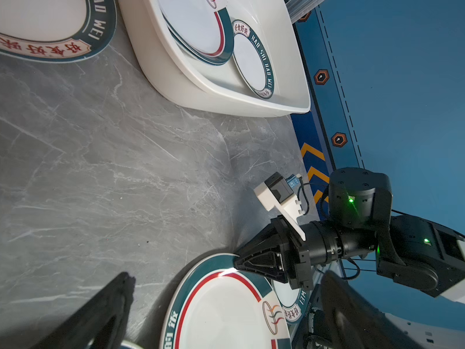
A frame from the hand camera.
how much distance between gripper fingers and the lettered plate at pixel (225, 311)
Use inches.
The gap is 9.4in.

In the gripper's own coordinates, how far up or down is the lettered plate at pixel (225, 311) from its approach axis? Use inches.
Move the gripper 8.3in down.

